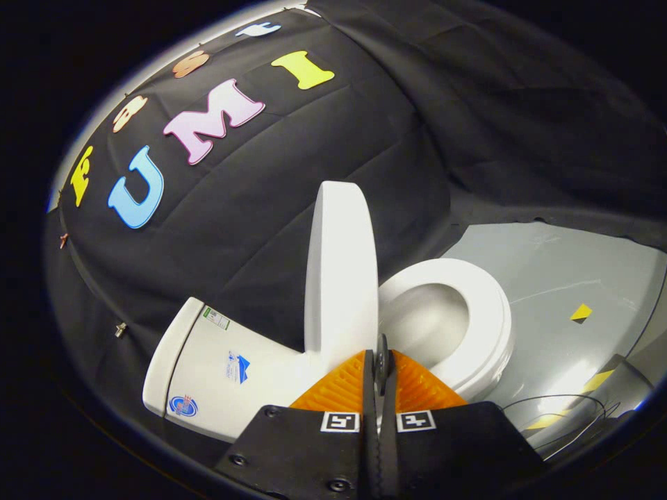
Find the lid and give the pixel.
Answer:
(340,270)

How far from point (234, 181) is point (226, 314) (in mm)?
587

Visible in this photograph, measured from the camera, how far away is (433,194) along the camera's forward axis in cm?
94.9

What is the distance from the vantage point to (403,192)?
2.929 feet

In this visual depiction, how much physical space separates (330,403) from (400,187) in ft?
3.044

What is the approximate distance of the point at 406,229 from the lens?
95.2 cm

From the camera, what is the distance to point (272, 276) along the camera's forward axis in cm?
84.5

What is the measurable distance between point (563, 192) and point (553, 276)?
41.7 centimetres

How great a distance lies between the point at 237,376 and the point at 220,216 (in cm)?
61.2

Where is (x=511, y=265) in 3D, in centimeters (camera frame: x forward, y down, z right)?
(59.9, 5.6, 59.7)

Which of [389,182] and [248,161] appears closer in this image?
[248,161]

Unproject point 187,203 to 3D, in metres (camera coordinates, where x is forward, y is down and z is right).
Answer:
(0.698, -0.197, -0.546)

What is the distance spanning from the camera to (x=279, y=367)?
415 millimetres

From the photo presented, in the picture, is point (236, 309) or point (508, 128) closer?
point (508, 128)

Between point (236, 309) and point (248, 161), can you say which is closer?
point (248, 161)

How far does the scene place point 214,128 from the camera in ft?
2.116

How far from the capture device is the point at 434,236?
1012 mm

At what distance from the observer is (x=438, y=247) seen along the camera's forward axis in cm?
100.2
